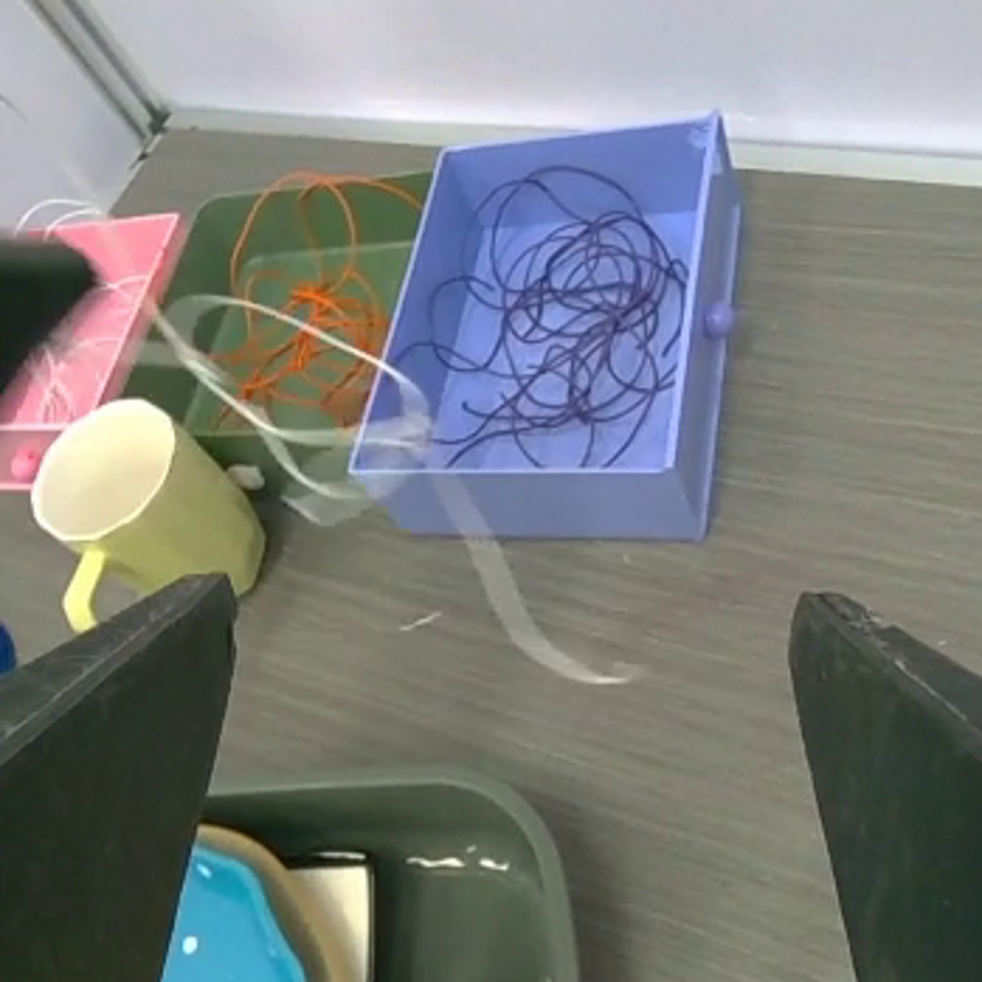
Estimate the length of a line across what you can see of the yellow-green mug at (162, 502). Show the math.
Real span: about 9.3 cm
Edges: (55, 537), (232, 481)
Apparent span = sqrt((232 - 55)^2 + (537 - 481)^2) = 186 px
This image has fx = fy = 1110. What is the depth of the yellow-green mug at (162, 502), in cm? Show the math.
Depth = focal length * real span / apparent span = 1110 * 9.3 / 186 = 55.5 cm
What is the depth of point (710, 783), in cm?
48.5
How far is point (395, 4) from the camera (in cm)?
72.3
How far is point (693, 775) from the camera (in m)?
0.490
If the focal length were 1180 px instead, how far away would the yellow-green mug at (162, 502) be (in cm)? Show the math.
Depth = focal length * real span / apparent span = 1180 * 9.3 / 186 = 59.0 cm
